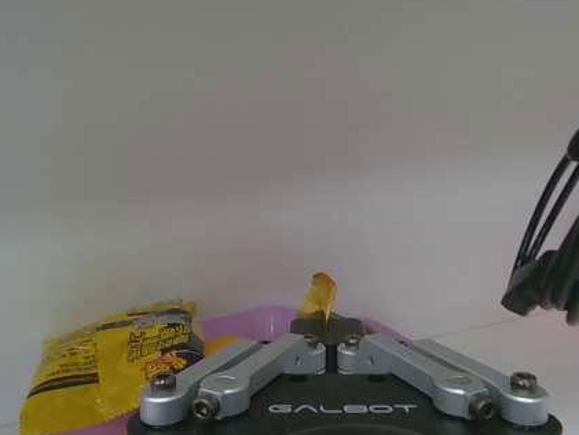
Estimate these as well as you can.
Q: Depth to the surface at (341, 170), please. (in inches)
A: Roughly 14.4 inches.
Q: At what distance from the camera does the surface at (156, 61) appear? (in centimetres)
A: Roughly 31.2 centimetres from the viewpoint.
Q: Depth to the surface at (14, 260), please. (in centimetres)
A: 32.7 centimetres, roughly.
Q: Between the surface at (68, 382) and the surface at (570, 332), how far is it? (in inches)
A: 14.8 inches
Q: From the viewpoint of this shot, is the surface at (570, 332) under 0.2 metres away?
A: No
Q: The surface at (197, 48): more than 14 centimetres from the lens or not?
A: Yes
